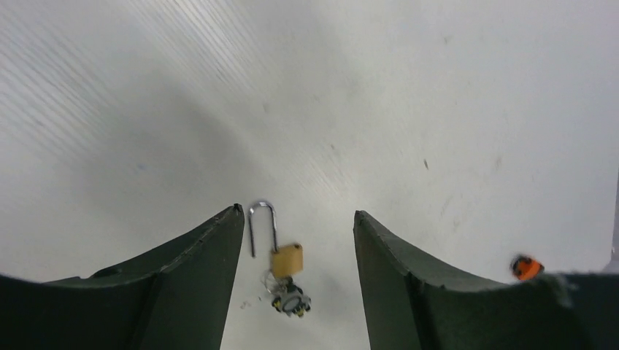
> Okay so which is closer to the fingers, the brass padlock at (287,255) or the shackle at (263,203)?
shackle
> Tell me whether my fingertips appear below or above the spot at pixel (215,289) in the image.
above
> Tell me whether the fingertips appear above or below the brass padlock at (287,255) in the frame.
above
